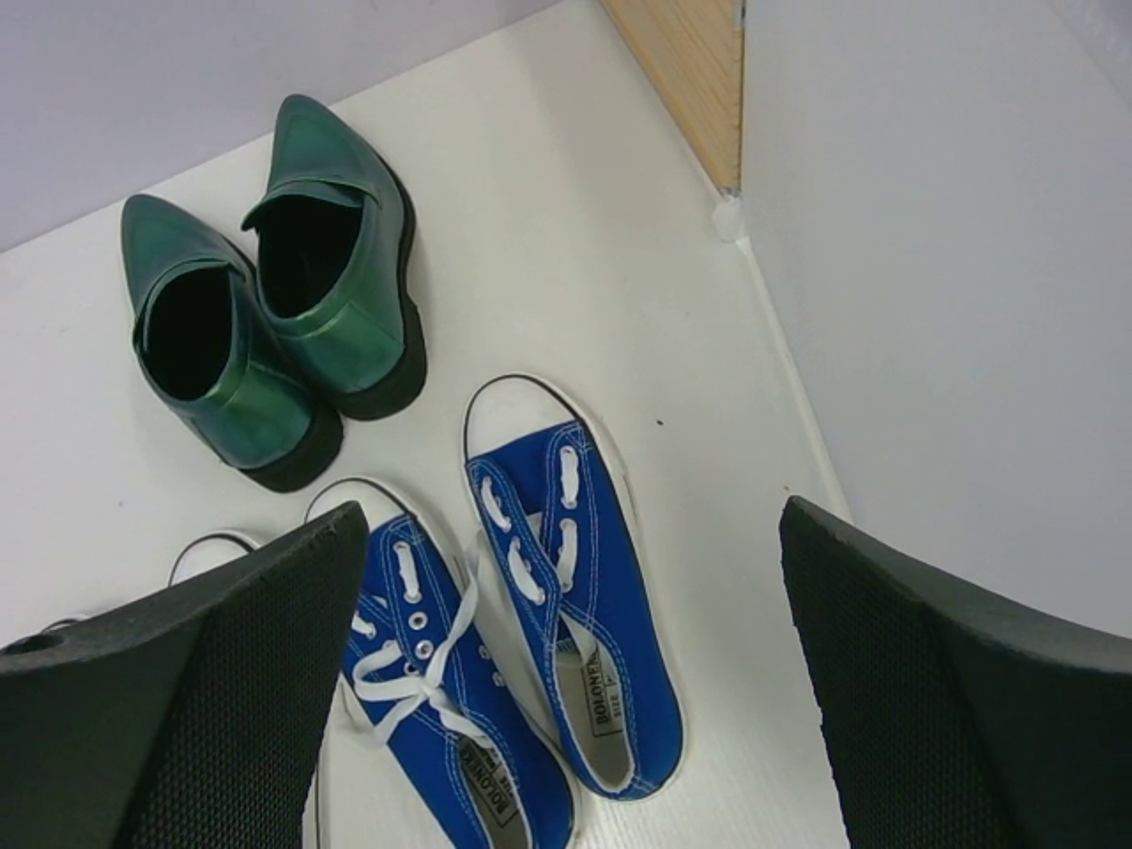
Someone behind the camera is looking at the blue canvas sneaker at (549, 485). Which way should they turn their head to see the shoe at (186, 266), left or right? left
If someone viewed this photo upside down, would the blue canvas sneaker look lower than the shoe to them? no
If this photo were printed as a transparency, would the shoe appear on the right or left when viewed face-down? right
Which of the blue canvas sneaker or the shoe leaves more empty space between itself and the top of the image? the blue canvas sneaker
